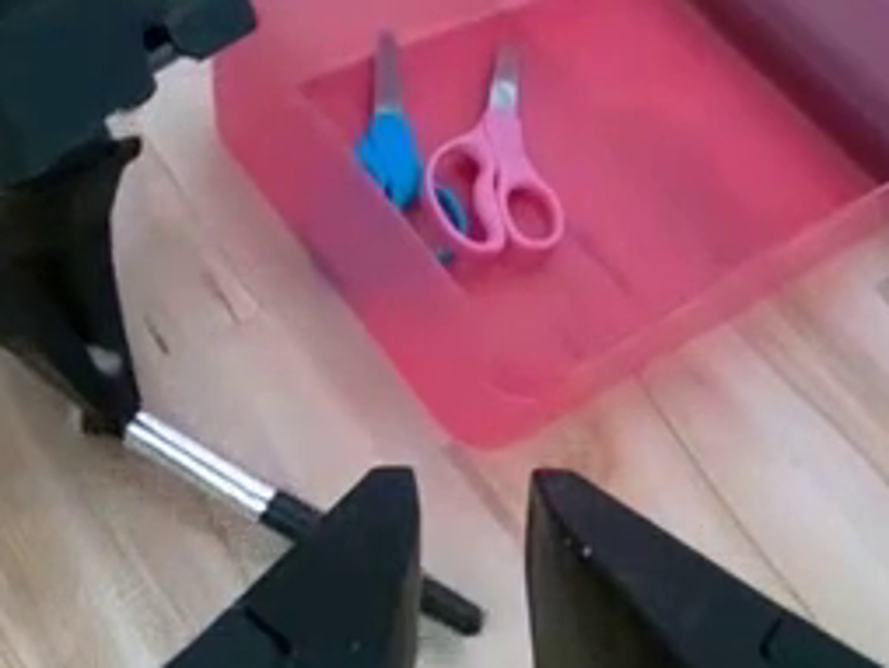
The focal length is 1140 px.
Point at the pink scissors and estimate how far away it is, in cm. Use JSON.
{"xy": [481, 162], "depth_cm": 43.1}
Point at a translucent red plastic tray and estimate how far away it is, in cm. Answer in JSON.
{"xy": [754, 103], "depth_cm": 49.6}
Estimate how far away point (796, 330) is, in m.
0.433
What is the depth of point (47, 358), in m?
0.310
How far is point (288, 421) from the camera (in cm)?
36.5
